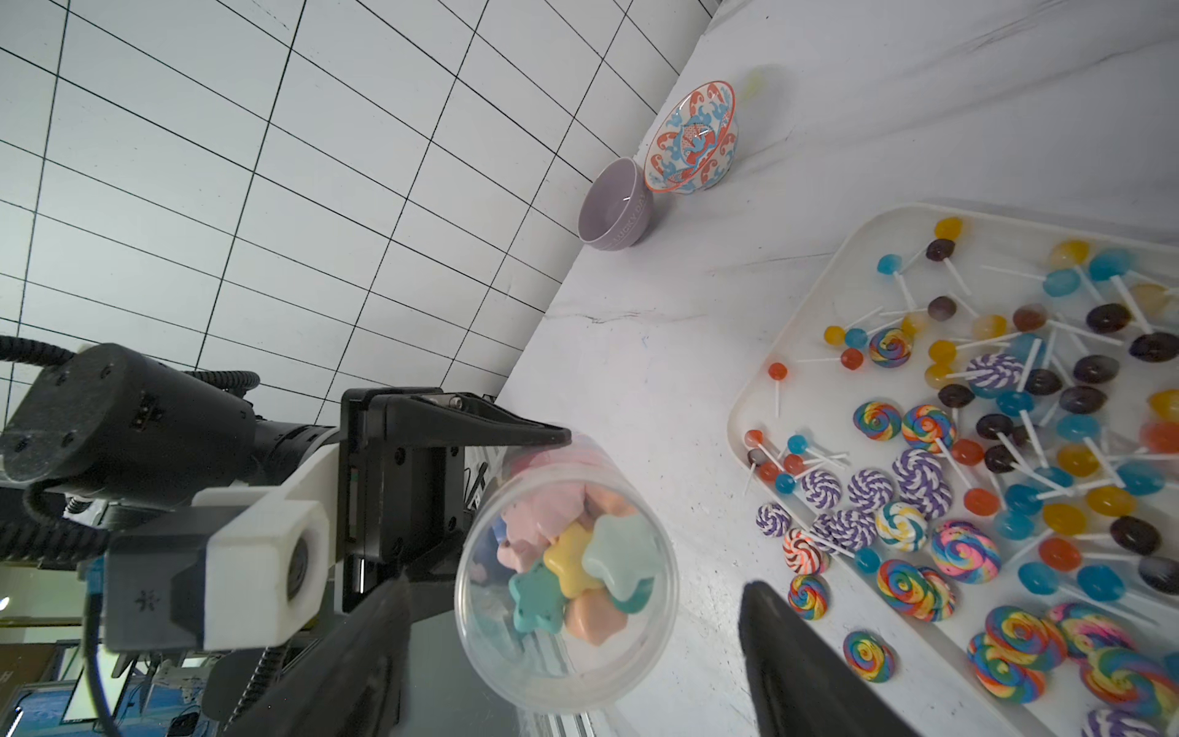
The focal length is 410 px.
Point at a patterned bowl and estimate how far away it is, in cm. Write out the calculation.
Pixel: (694, 147)
Opposite edges: (688, 193), (694, 90)
Size in pixels = sqrt((694 - 688)^2 + (193 - 90)^2) = 103 px
Actual size ≈ 12.2 cm
Depth = focal length * actual size / size in pixels = 410 * 12.2 / 103 = 48.6 cm
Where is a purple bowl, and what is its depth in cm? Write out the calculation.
Pixel: (619, 221)
Opposite edges: (598, 248), (639, 166)
Size in pixels = sqrt((639 - 598)^2 + (248 - 166)^2) = 92 px
Actual size ≈ 11.1 cm
Depth = focal length * actual size / size in pixels = 410 * 11.1 / 92 = 49.5 cm
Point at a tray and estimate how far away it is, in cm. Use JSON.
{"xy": [824, 390], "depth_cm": 32.1}
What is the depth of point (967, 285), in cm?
26.8
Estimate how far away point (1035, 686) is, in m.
0.202
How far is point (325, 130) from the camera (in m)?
0.523
